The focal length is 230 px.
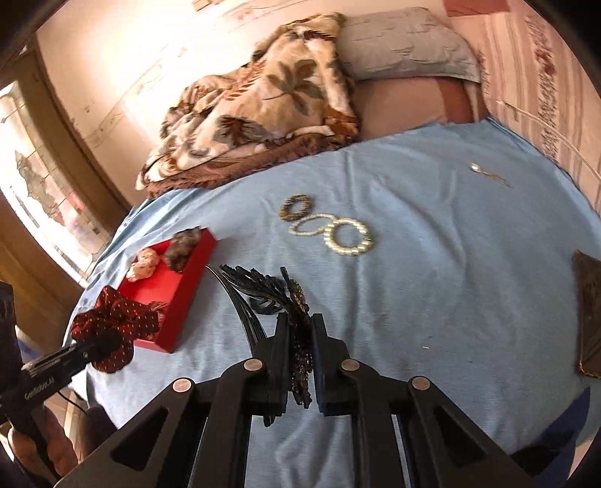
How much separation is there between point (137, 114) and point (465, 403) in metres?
1.401

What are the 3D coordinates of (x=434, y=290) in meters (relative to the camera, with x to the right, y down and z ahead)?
(0.143, 0.033, 0.207)

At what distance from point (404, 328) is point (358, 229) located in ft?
0.516

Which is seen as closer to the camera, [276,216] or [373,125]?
[276,216]

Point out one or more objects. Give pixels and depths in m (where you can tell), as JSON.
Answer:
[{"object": "folded leaf-print blanket", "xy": [255, 108], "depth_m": 0.465}, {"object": "brown beaded bracelet", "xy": [294, 206]}, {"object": "thin pin", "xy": [488, 175]}]

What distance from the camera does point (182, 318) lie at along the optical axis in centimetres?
30.6

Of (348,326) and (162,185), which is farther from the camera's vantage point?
(162,185)

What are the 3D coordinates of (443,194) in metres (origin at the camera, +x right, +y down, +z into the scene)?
(0.221, -0.097, 0.285)

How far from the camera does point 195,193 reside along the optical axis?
2.106 ft

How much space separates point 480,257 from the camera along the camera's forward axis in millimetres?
201

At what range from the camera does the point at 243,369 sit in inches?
2.90

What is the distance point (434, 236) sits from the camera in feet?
0.815

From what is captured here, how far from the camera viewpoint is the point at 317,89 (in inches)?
17.19

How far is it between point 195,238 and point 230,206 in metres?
0.164

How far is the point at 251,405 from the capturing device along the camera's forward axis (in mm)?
65

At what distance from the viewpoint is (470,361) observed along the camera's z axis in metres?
0.145

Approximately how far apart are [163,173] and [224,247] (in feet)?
1.522

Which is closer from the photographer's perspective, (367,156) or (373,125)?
(367,156)
